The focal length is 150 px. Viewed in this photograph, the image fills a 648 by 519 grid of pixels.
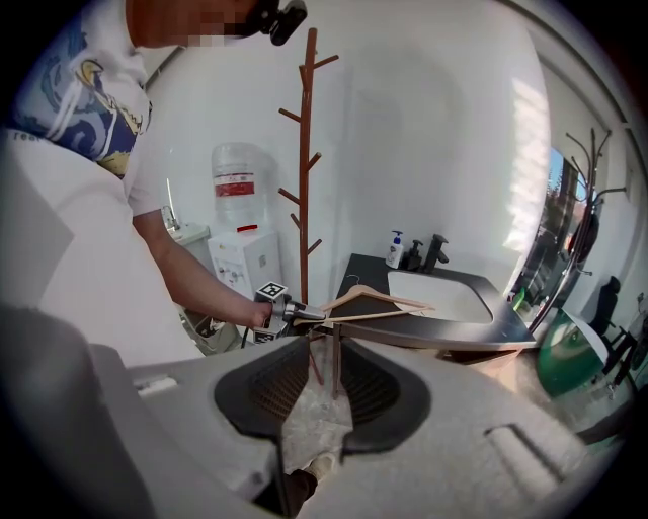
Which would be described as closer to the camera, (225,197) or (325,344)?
(225,197)

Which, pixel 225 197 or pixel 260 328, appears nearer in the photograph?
pixel 260 328

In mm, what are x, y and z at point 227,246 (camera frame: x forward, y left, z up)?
(682, 488, 70)

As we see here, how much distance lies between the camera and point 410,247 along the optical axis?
2.388ft

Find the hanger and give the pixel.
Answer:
[370, 301]

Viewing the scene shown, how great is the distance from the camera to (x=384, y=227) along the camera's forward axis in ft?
2.376

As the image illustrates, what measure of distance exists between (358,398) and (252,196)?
82.4 cm

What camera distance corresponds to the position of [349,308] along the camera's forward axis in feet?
1.511

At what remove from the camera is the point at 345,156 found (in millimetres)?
625

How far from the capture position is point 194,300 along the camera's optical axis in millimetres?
261

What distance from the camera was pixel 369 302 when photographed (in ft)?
1.598

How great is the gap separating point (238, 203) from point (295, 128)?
18.41 inches

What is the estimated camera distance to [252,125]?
0.639m

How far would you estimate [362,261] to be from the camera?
2.457 ft

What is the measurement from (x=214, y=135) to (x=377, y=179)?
1.078 meters

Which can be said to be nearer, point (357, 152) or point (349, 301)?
point (349, 301)

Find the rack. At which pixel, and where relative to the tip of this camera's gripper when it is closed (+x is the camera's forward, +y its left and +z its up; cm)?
(305, 152), offset (33.4, 6.0, 41.0)

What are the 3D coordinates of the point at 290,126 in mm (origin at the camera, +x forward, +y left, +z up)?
(611, 179, 676)

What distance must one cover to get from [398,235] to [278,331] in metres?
0.605
